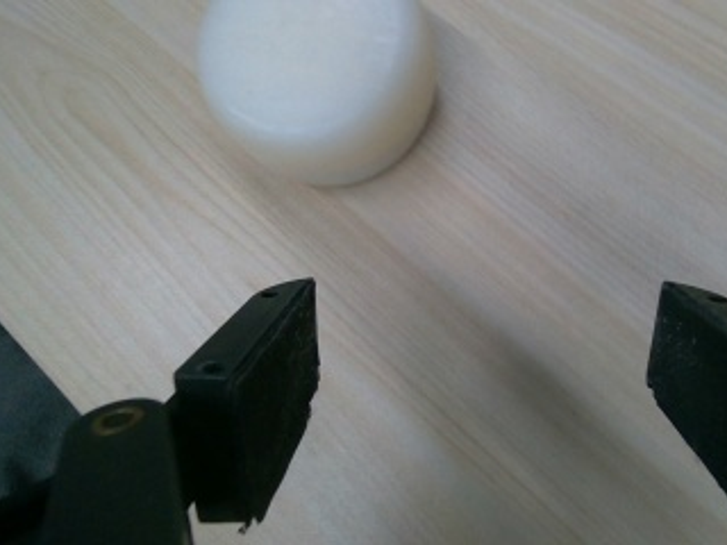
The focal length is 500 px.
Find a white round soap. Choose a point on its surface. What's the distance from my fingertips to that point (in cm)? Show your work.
Where the fingertips would meet: pixel (474, 301), depth ≈ 11.2 cm
White round soap: pixel (316, 66), depth ≈ 12.6 cm
Ahead = object depth - fingertip depth = 12.6 - 11.2 = 1.4 cm
Right of the fingertips ≈ -3.9 cm
Down from the fingertips ≈ -5.9 cm
Distance = √(ahead² + right² + down²) = √(1.4² + (-3.9)² + (-5.9)²) = 7.2 cm
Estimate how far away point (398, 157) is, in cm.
14.5
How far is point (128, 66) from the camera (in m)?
0.17
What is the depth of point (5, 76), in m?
0.18
